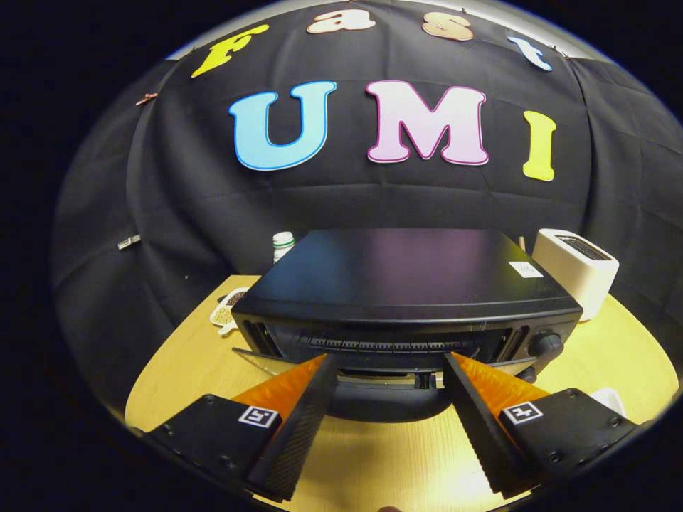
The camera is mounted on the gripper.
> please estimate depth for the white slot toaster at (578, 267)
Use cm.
25.8 cm
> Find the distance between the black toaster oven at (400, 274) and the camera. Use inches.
8.7 in
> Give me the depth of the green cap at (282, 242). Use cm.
44.5 cm
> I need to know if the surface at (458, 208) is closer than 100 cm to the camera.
yes
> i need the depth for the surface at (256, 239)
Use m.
0.732 m
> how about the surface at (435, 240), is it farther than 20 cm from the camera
yes
